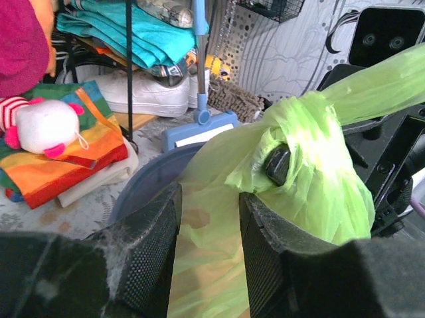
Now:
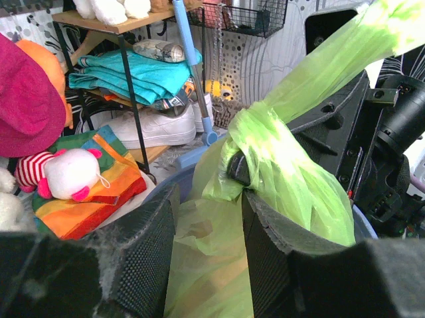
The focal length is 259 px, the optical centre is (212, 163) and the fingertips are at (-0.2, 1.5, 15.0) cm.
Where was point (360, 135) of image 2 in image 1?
[393, 151]
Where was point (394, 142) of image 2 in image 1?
[412, 163]
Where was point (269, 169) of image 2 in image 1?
[309, 175]
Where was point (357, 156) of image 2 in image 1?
[388, 173]
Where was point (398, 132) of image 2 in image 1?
[418, 154]
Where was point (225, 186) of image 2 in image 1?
[256, 180]
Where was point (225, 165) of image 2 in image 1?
[263, 158]
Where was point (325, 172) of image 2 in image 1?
[364, 188]
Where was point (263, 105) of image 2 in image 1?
[321, 97]
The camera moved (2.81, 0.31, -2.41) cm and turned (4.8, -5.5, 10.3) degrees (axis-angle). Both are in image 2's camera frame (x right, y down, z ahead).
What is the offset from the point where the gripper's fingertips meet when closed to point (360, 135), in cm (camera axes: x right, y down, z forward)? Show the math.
Same point in image 1: (393, 151)
Lens distortion: small
Corrected for the turn = (393, 151) rotated by (-4.8, 5.5, -10.3) degrees = (428, 136)
Disparity in x = 428 − 360 = 68 px
Pixels from centre = 428 − 212 = 216 px
Depth = (focal length × move right − pixels from centre × move ahead) / disparity = (259 × 2.81 − 216 × (-2.41)) / 68 = (727.79 − (-520.56)) / 68 = 1248.35 / 68 = 18.4 cm
Right of the camera = (x − centre x) × depth / focal length = (360 − 212) × 18.4 / 259 = 10.5 cm
Down from the camera = (y − centre y) × depth / focal length = (135 − 163) × 18.4 / 259 = -2.0 cm
Offset = (right, down, depth) − fingertips = (10.5, -2.0, 18.4) − (-0.2, 1.5, 15.0) = (10.7, -3.5, 3.4) cm
Is that point where the fingertips would close? no
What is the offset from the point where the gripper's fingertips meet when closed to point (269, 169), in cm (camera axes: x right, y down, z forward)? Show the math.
Same point in image 1: (309, 175)
Lens distortion: small
Corrected for the turn = (309, 175) rotated by (-4.8, 5.5, -10.3) degrees = (342, 177)
Disparity in x = 342 − 269 = 73 px
Pixels from centre = 342 − 212 = 130 px
Depth = (focal length × move right − pixels from centre × move ahead) / disparity = (259 × 2.81 − 130 × (-2.41)) / 73 = (727.79 − (-313.3)) / 73 = 1041.09 / 73 = 14.3 cm
Right of the camera = (x − centre x) × depth / focal length = (269 − 212) × 14.3 / 259 = 3.1 cm
Down from the camera = (y − centre y) × depth / focal length = (169 − 163) × 14.3 / 259 = 0.3 cm
Offset = (right, down, depth) − fingertips = (3.1, 0.3, 14.3) − (-0.2, 1.5, 15.0) = (3.3, -1.2, -0.7) cm
Is that point where the fingertips would close? maybe
